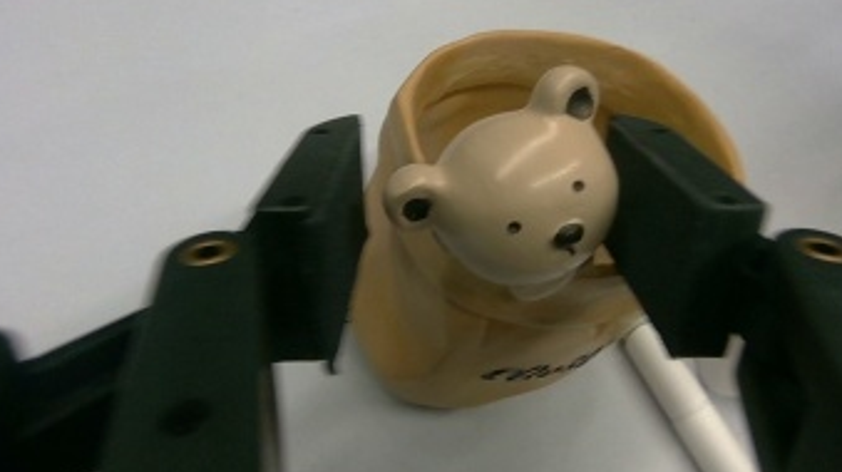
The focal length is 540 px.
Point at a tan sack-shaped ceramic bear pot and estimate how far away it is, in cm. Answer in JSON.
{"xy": [493, 301], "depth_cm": 9.2}
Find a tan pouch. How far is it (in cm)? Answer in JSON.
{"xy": [468, 346], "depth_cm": 10.4}
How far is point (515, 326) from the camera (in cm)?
9.7
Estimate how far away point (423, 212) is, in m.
0.073
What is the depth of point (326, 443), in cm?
14.1
